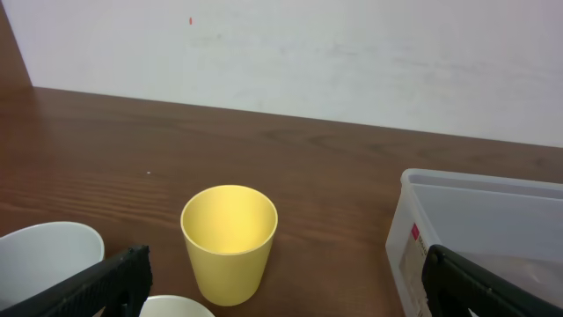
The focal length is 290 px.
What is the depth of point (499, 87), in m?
0.55
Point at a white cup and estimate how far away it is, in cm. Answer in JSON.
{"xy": [44, 259], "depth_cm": 20.2}
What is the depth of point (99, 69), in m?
0.58
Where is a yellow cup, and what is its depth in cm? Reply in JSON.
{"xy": [228, 242], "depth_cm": 27.8}
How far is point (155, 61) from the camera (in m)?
0.56
